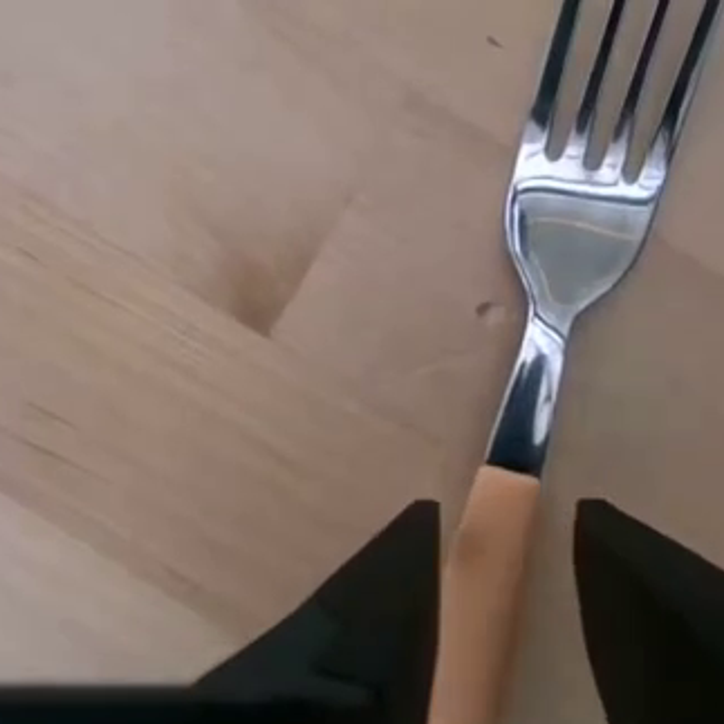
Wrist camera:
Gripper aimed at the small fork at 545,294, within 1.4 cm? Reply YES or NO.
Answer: NO
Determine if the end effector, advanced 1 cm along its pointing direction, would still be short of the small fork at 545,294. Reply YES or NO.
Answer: YES
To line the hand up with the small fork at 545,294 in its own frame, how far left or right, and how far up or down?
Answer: right by 0.5 cm, up by 3.0 cm
